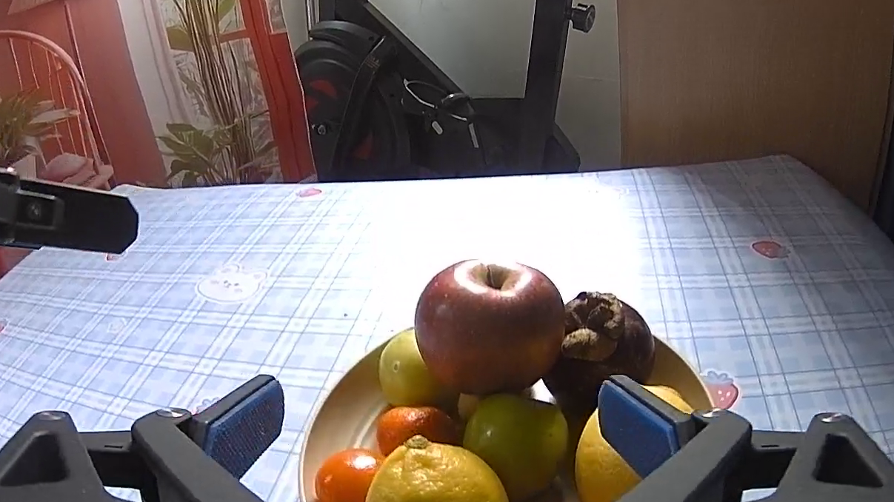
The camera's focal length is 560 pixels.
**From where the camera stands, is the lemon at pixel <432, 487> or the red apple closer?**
The lemon.

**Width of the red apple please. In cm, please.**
6.8 cm.

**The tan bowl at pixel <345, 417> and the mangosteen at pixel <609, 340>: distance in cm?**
14.5 cm.

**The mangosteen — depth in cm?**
25.4 cm.

